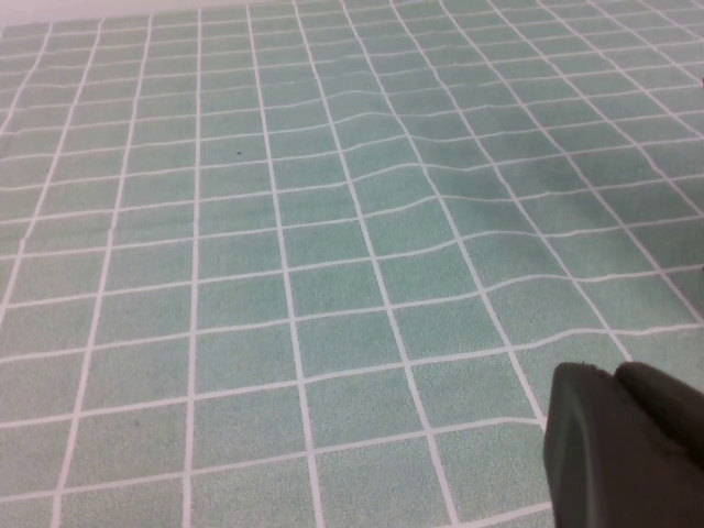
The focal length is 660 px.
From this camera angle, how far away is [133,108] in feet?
1.61

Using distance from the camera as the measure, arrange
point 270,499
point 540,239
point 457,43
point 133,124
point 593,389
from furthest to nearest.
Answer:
point 457,43 → point 133,124 → point 540,239 → point 270,499 → point 593,389

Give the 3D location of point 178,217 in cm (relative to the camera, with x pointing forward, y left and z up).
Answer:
(37.4, 9.5, 3.1)

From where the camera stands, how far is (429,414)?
259 millimetres

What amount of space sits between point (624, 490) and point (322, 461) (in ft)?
0.59

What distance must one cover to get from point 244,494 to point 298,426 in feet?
0.11

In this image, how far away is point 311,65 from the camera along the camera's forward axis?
535 millimetres

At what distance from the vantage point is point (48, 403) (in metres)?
0.27

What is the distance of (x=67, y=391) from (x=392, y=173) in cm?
21.9

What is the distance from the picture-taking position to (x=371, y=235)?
35.2cm

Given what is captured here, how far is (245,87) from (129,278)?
0.23 meters

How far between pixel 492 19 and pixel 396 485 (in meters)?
0.48

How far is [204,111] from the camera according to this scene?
18.91 inches

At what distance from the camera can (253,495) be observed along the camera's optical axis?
23.5 centimetres

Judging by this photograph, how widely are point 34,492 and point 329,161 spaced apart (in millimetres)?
251

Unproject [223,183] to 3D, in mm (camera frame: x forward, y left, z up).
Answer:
(401, 75, 54)

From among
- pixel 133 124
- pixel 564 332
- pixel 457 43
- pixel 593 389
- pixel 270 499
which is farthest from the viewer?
pixel 457 43

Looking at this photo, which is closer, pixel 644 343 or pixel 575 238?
pixel 644 343

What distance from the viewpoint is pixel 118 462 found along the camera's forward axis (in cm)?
24.8

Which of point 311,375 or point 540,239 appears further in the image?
point 540,239

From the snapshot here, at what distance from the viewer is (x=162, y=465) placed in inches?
9.68

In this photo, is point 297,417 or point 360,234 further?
point 360,234

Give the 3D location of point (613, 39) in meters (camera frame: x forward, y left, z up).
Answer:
(0.551, -0.218, 0.192)
